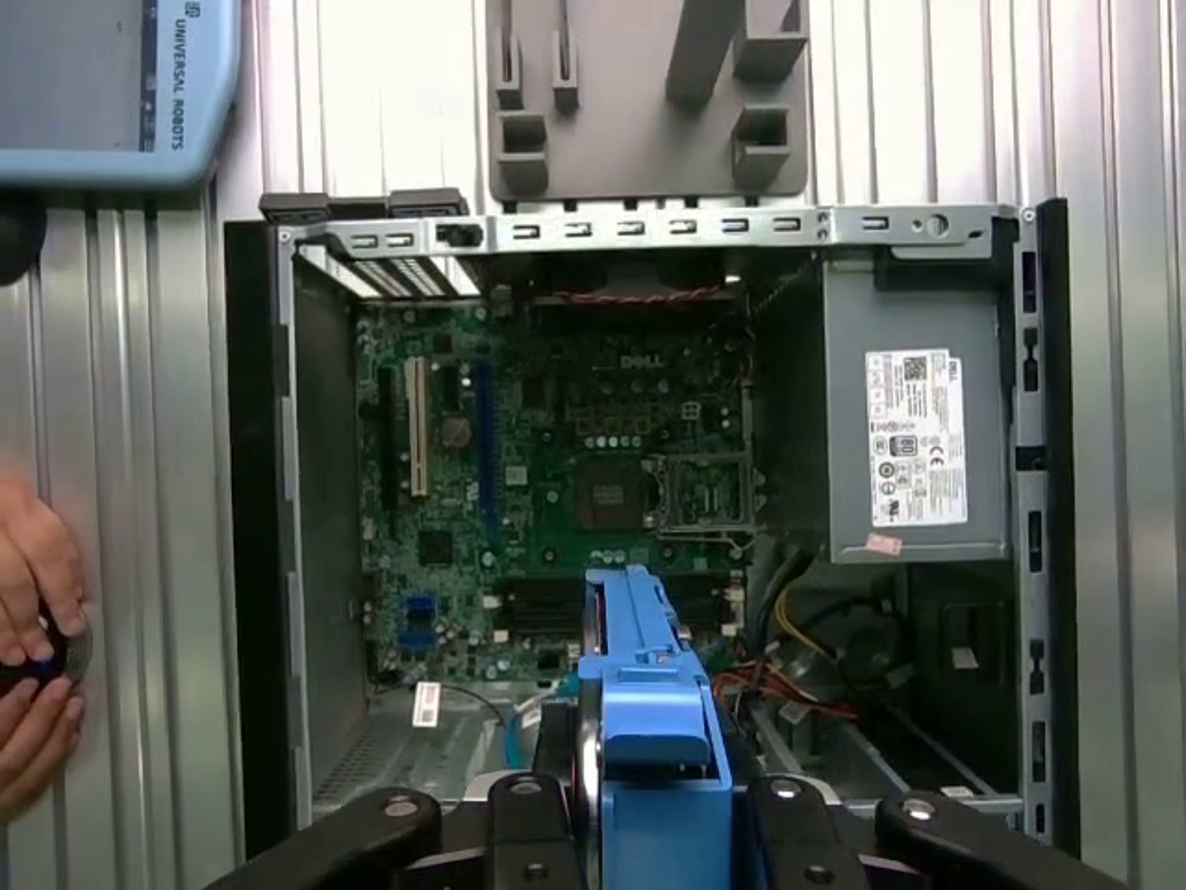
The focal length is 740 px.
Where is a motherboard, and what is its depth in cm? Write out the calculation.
Location: (542, 444)
Edge pixels: (362, 494), (756, 483)
Apparent size = √((756 − 362)² + (494 − 483)²) = 394 px
True size ≈ 24.6 cm
Distance from the camera = focal length × true size ÷ apparent size = 740 × 24.6 ÷ 394 = 46.2 cm
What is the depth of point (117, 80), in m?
0.450
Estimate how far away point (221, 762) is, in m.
0.485
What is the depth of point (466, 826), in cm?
10.7
